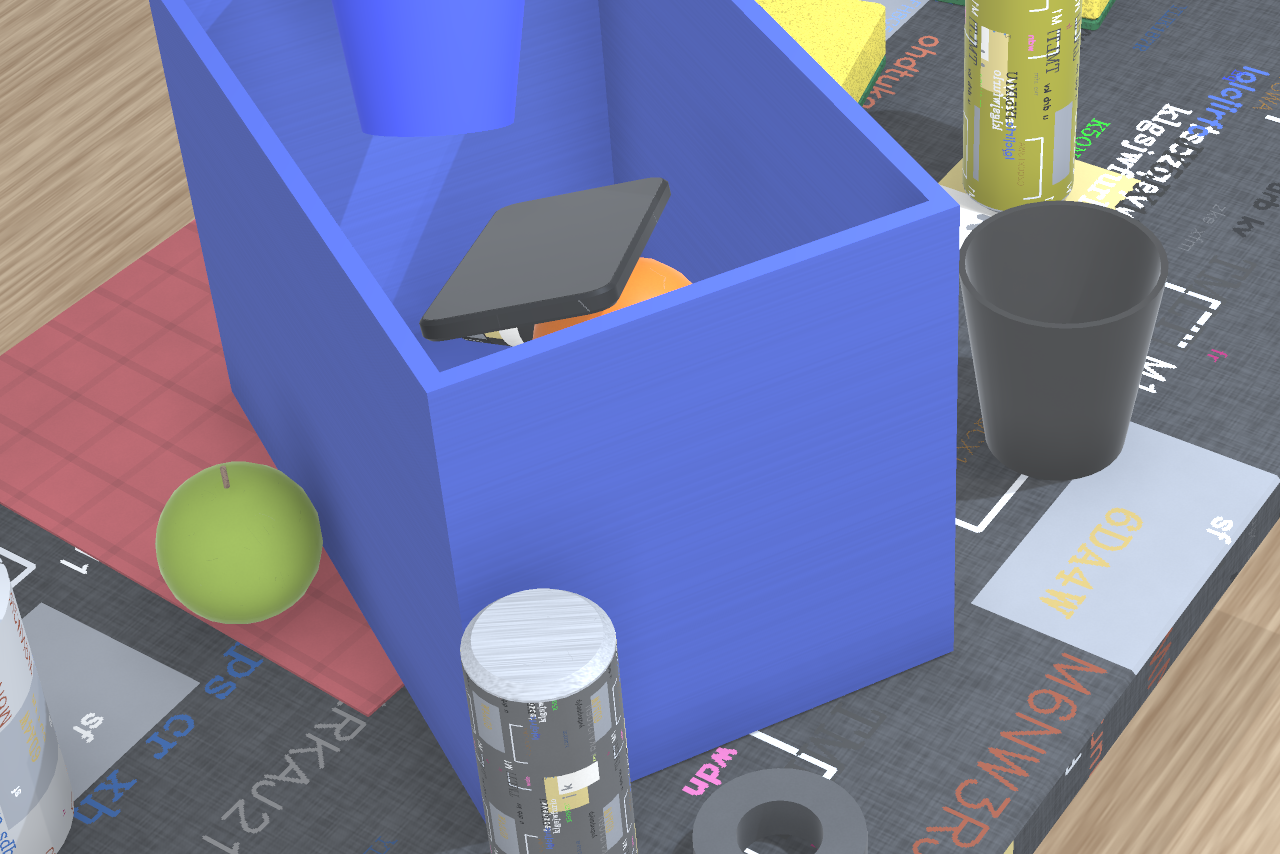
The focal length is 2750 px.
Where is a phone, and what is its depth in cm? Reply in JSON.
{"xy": [548, 260], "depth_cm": 103.4}
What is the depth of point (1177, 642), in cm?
111.6
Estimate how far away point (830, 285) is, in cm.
94.6
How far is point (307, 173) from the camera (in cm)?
118.5
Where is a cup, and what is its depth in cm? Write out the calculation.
Pixel: (1056, 370)
Endpoints: (1010, 468), (1079, 202)
Size in pixels = √((1079 − 1010)² + (468 − 202)²) = 275 px
Actual size ≈ 11.6 cm
Depth = focal length × actual size / size in pixels = 2750 × 11.6 / 275 = 116.0 cm
